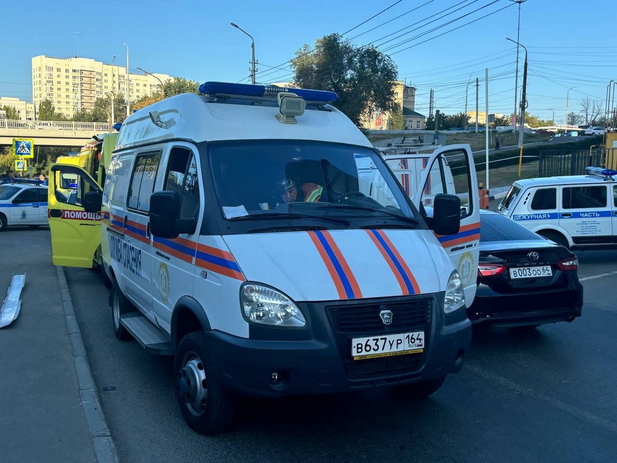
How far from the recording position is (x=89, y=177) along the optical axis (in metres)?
9.79

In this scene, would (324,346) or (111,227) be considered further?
(111,227)

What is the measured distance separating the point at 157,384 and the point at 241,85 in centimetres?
279

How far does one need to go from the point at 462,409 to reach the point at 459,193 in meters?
4.46

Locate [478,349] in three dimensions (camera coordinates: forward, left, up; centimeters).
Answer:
(662, -189, -131)

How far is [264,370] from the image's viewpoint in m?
3.66

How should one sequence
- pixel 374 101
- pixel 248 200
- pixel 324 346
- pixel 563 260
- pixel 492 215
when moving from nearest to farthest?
pixel 324 346 < pixel 248 200 < pixel 563 260 < pixel 492 215 < pixel 374 101

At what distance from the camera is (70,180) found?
1656 centimetres

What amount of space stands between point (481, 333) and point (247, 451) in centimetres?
420

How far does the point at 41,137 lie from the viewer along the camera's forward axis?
60812 millimetres

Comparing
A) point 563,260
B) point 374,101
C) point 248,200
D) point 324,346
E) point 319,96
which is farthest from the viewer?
point 374,101

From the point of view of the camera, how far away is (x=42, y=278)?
10672 mm

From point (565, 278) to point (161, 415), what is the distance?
4.49 meters

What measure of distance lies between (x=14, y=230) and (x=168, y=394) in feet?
63.2

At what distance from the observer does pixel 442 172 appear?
6.65 metres

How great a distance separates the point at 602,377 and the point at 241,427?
350 cm

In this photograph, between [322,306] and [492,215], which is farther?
[492,215]

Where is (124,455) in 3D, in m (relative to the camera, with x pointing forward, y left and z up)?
(4.04, 1.25, -1.52)

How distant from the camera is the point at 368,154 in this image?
17.2ft

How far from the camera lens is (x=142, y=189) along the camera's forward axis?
19.3 feet

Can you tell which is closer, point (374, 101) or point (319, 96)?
point (319, 96)

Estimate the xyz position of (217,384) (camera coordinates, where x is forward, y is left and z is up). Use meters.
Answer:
(3.95, 0.60, -1.01)

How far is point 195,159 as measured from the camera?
458cm
